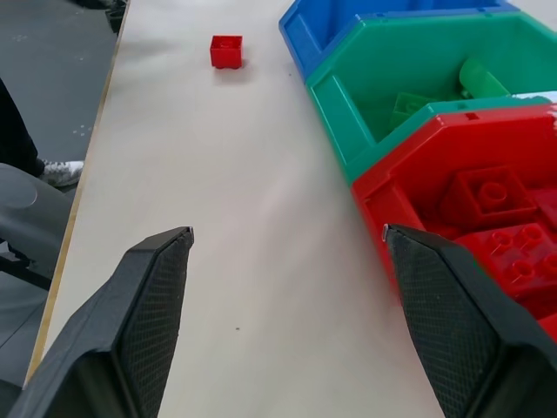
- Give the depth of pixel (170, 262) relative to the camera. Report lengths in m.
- Approximately 0.080 m
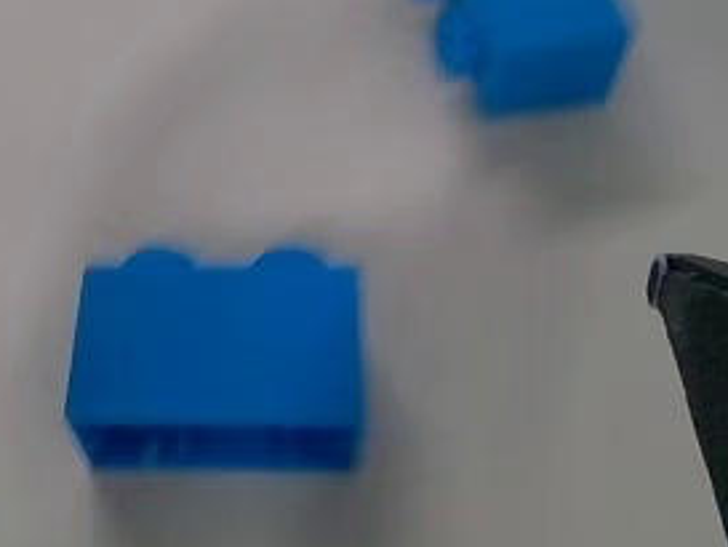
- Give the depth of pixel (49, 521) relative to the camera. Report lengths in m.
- Approximately 0.121 m
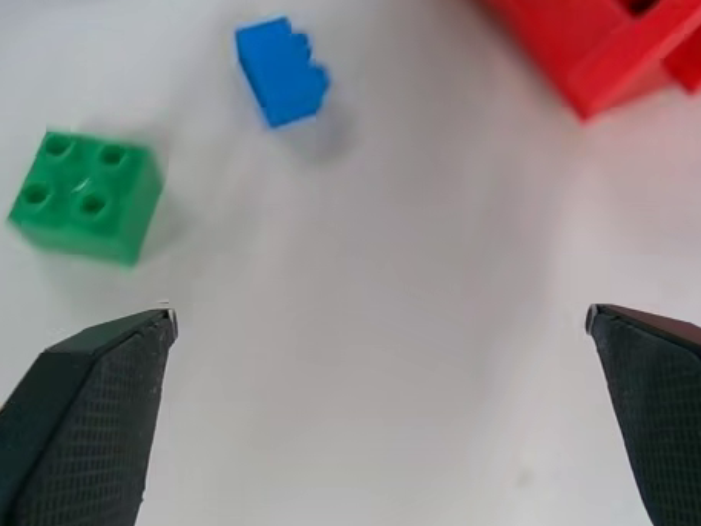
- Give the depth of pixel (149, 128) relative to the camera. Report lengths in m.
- Approximately 0.214 m
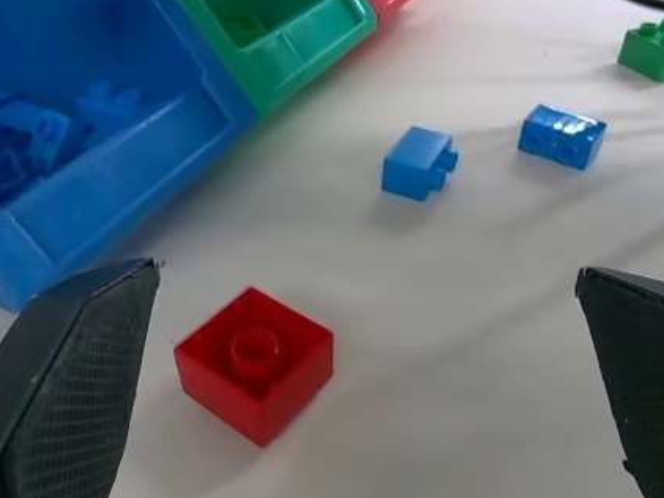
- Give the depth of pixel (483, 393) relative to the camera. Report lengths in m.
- Approximately 0.179 m
